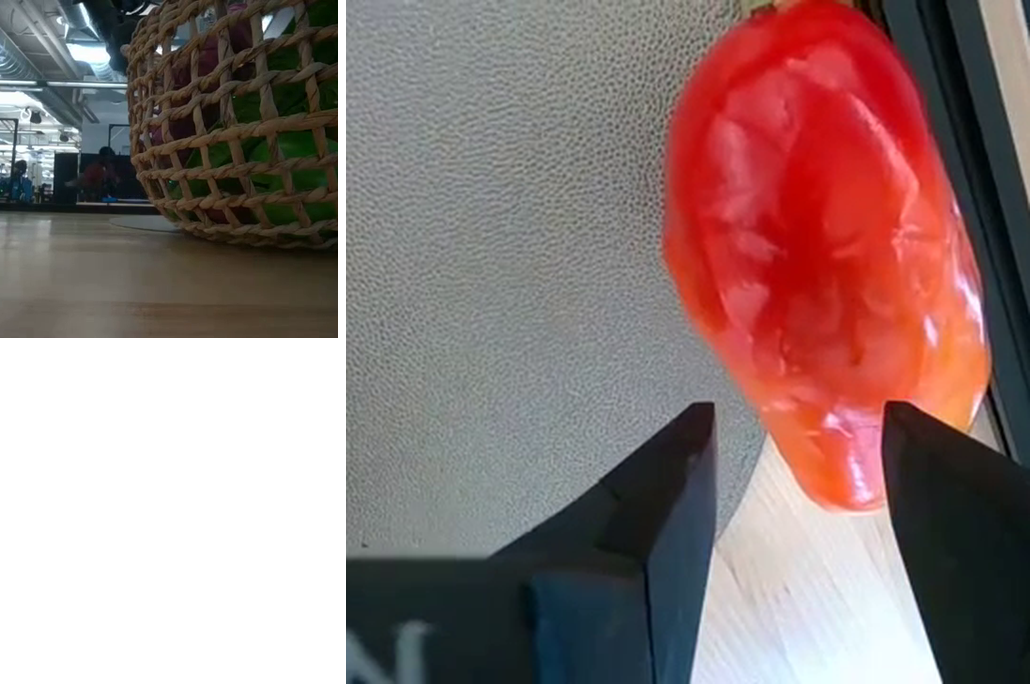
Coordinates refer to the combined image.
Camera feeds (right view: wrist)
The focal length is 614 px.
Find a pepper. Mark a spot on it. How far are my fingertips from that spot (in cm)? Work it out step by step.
Where the fingertips would meet: pixel (784, 442), depth: about 10.9 cm
Pepper: pixel (825, 250), depth: about 11.5 cm
Forward = object depth - fingertip depth = 11.5 - 10.9 = 0.6 cm
Right of the fingertips: about 0.8 cm
Down from the fingertips: about -3.5 cm
Total distance = sqrt(forward^2 + right^2 + down^2) = sqrt(0.6^2 + 0.8^2 + (-3.5)^2) = 3.6 cm
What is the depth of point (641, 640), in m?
0.063
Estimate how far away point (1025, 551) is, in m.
0.062
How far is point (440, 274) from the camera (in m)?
0.157
